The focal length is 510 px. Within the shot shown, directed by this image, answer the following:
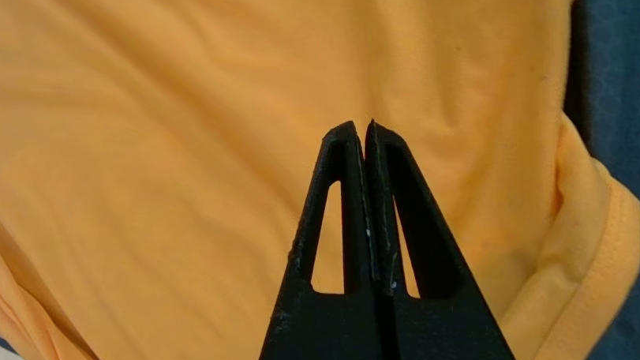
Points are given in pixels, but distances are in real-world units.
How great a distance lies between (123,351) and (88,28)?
171 millimetres

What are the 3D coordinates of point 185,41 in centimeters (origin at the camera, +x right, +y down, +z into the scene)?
(-6.6, -6.8, 24.6)

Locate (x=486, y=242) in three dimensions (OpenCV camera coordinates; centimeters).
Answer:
(6.4, 2.4, 19.9)

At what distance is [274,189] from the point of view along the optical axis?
9.29 inches

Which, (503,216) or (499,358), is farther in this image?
(503,216)

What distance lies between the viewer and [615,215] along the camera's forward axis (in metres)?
0.167

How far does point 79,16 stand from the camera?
26.4 centimetres

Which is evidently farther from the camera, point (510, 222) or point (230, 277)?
point (230, 277)

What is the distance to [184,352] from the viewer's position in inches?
10.26

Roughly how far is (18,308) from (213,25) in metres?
0.183

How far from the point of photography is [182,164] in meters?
0.250

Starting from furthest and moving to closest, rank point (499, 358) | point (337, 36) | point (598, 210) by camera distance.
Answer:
point (337, 36)
point (598, 210)
point (499, 358)

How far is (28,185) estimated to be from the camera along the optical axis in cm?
27.1

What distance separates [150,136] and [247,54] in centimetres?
6.6

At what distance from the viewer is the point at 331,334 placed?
81mm

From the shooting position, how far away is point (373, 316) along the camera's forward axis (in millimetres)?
84

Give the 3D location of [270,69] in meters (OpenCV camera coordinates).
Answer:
(-0.023, -0.051, 0.233)

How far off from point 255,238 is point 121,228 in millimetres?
74

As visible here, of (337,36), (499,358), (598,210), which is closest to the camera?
(499,358)

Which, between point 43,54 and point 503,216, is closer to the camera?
point 503,216

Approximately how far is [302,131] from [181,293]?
103mm

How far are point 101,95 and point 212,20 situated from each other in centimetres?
7.3

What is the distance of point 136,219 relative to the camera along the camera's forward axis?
0.849 feet
